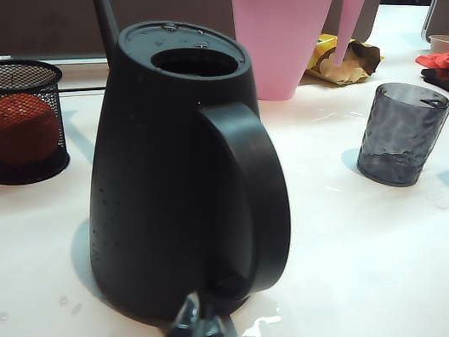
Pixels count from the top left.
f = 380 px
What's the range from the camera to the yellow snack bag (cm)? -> 78.0 centimetres
